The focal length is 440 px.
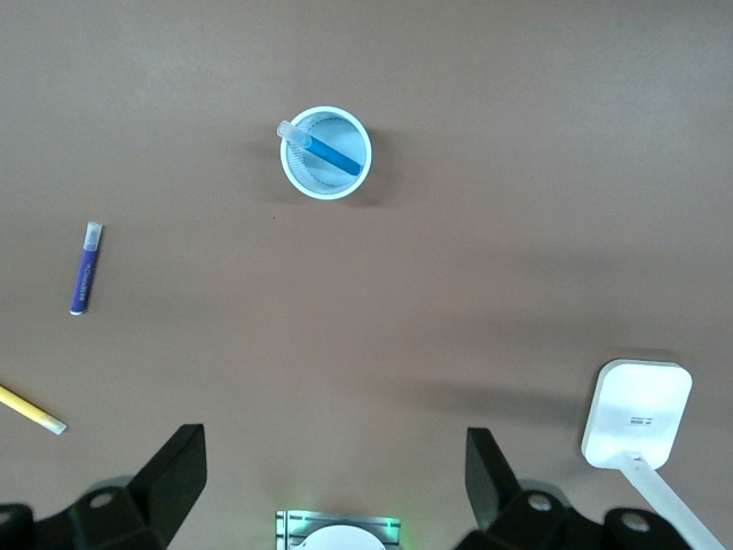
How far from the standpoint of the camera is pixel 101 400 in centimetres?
64.1

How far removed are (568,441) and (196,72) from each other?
0.693 m

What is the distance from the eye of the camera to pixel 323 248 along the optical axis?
565mm

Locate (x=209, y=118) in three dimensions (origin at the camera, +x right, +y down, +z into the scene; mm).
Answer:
(-190, -188, 523)

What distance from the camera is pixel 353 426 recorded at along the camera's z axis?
0.640 metres

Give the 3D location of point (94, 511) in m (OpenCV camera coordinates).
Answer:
(-0.063, 0.054, 0.101)

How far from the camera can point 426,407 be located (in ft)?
2.059

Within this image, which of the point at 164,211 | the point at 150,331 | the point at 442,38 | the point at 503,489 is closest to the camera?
the point at 503,489

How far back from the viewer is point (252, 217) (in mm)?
556

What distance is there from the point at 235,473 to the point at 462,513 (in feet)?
1.161

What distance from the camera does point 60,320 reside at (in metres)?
0.607

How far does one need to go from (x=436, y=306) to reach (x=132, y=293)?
0.407m

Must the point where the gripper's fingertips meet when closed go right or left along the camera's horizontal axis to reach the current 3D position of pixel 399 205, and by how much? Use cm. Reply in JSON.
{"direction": "right", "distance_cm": 4.8}

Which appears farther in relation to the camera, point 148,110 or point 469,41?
point 148,110

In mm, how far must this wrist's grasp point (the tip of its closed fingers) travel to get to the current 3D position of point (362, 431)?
506

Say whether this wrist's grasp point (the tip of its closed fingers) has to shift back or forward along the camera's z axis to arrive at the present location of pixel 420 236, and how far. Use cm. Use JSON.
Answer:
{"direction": "forward", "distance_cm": 39.3}

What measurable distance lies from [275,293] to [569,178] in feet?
1.296

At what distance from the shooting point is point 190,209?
21.86 inches

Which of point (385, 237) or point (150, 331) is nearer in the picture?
point (385, 237)

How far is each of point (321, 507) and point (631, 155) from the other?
0.654 meters

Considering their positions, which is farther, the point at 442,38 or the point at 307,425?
the point at 307,425

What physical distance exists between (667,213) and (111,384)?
778 mm

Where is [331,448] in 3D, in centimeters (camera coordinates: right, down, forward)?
(-5.6, 25.3, 65.2)

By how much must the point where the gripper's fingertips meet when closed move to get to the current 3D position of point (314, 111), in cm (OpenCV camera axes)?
(-4.2, -22.0, 26.5)

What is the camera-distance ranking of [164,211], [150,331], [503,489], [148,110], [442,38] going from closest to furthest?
[503,489] → [442,38] → [148,110] → [164,211] → [150,331]

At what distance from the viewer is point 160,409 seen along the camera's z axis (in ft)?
2.108

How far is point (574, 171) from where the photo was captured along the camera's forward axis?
1.733 ft
